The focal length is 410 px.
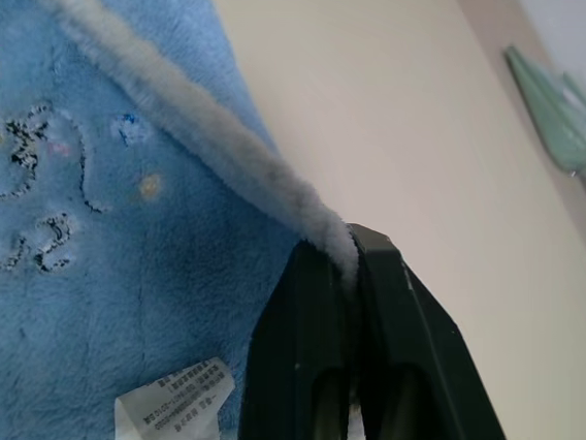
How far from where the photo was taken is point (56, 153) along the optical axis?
3.90 inches

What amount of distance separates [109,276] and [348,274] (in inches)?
2.25

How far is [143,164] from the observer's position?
104mm

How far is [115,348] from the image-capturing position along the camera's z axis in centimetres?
9.0

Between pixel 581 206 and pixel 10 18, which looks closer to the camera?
pixel 10 18

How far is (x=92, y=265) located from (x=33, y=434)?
0.04 meters

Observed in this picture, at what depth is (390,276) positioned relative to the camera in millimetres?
69

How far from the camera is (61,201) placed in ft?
0.32

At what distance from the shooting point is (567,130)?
370 mm

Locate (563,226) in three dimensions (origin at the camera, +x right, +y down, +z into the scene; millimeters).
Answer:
(227, 6, 337)

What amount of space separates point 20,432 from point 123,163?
0.203ft

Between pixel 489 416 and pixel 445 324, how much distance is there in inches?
0.56

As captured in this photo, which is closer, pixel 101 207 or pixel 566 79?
pixel 101 207

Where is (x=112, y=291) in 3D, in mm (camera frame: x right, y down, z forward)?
(-41, 17, 93)

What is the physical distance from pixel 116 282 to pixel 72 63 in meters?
0.06

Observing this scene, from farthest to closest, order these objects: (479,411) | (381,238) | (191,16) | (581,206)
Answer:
1. (581,206)
2. (191,16)
3. (381,238)
4. (479,411)

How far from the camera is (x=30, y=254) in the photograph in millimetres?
90

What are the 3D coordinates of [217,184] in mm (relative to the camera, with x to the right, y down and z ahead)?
(-20, -9, 107)

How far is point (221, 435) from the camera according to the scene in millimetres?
93

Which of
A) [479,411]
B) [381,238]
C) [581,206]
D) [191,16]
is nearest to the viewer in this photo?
[479,411]

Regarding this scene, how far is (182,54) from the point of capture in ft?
0.38
